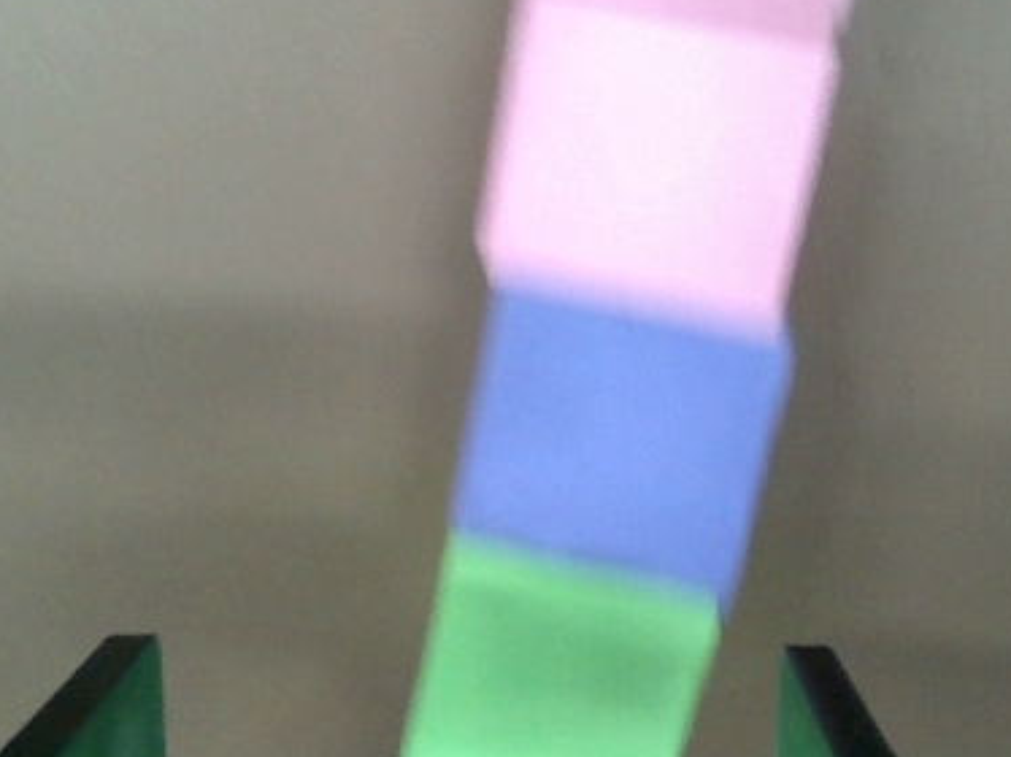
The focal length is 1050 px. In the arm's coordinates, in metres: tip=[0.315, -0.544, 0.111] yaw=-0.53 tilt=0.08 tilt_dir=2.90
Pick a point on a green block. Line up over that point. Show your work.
Green block: at (563, 669)
Spot straight below the gripper: (510, 567)
Error right in the image ≈ 0.010 m
Error up in the image ≈ -0.023 m
Image right, in the arm's axes = (cos(yaw), sin(yaw)) = (cos(-0.53), sin(-0.53)) = (0.863, -0.506)
Image up, in the arm's axes = (-sin(yaw), cos(yaw)) = (0.506, 0.863)
Move = error right × image right + error up × image up = 0.010 × (0.863, -0.506) + (-0.023) × (0.506, 0.863) = (-0.003, -0.025) m
Target = tip + move = (0.315, -0.544) + (-0.003, -0.025) = (0.312, -0.569) m
Length of the move = √((-0.003)² + (-0.025)²) = 0.025 m
Lined up before moving (within 0.02 m)? 0.025 ≥ 0.02, so no
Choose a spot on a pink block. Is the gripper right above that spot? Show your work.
Pink block: at (658, 141)
Spot straight below the gripper: (510, 567)
Error right in the image ≈ 0.031 m
Error up in the image ≈ 0.088 m
Image right, in the arm's axes = (cos(yaw), sin(yaw)) = (cos(-0.53), sin(-0.53)) = (0.863, -0.506)
Image up, in the arm's axes = (-sin(yaw), cos(yaw)) = (0.506, 0.863)
Move = error right × image right + error up × image up = 0.031 × (0.863, -0.506) + 0.088 × (0.506, 0.863) = (0.071, 0.060) m
Target = tip + move = (0.315, -0.544) + (0.071, 0.060) = (0.386, -0.484) m
Length of the move = √(0.071² + 0.060²) = 0.093 m
Lined up (within 0.02 m)? 0.093 ≥ 0.02, so no
